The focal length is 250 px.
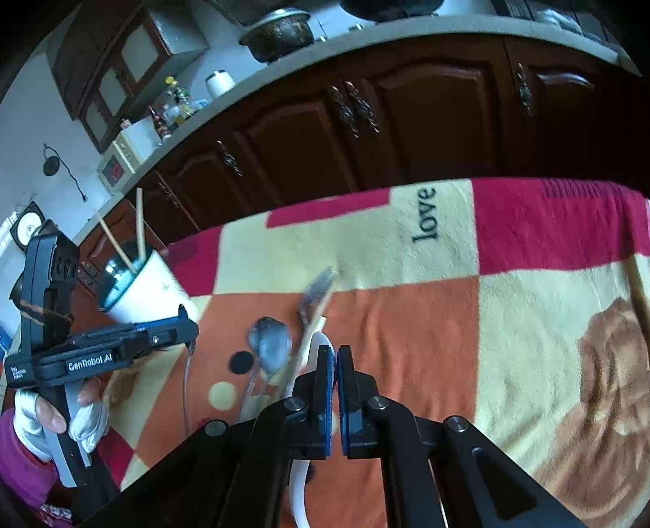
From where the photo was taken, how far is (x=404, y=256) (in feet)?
0.759

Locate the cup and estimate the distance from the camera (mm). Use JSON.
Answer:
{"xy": [141, 285], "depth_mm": 247}

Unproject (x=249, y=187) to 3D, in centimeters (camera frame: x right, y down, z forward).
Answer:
(-25.2, -26.2, 80.1)

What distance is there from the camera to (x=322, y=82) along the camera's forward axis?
0.497 metres

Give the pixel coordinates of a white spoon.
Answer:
(315,343)

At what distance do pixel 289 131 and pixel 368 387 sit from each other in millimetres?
683

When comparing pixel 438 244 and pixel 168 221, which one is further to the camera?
pixel 168 221

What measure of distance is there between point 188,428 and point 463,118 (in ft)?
2.434

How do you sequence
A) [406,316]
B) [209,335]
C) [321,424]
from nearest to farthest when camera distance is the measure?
1. [321,424]
2. [406,316]
3. [209,335]

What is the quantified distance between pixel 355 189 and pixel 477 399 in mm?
650

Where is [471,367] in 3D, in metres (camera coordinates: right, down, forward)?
(0.106, 0.072, 0.150)

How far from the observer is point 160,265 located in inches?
11.26

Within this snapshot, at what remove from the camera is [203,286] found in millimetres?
367

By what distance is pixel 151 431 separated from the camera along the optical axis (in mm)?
207

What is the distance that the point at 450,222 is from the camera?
0.213 m

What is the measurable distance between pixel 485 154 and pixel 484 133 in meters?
0.057

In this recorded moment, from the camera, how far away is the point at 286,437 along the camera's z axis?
6.2cm

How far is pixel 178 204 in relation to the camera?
94.8 cm

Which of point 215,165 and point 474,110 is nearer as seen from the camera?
point 474,110
